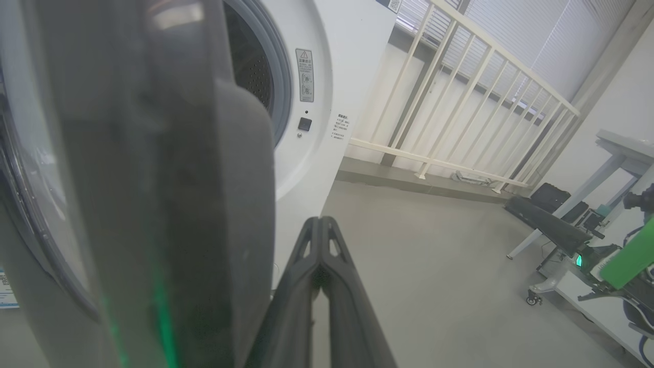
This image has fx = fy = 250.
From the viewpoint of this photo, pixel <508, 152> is 2.1 m away.
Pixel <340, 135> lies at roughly 0.5 m from the camera.
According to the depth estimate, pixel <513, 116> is 1.9 m from the camera.
